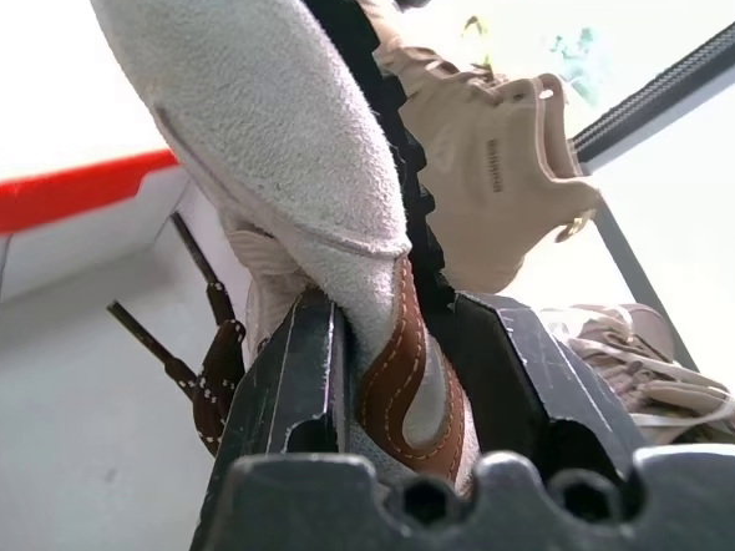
- shallower of the spot at (685, 544) and the spot at (294, 395): The spot at (685, 544).
- the spot at (417, 344) depth estimate: 3.4 inches.
- nearer item, the spot at (287, 10) vs the spot at (470, 455): The spot at (287, 10).
- the spot at (540, 323) observed depth: 3.1 inches.
- viewer distance to the spot at (299, 306): 3.2 inches.
- straight-line distance the spot at (287, 10) to the spot at (299, 306): 1.7 inches.
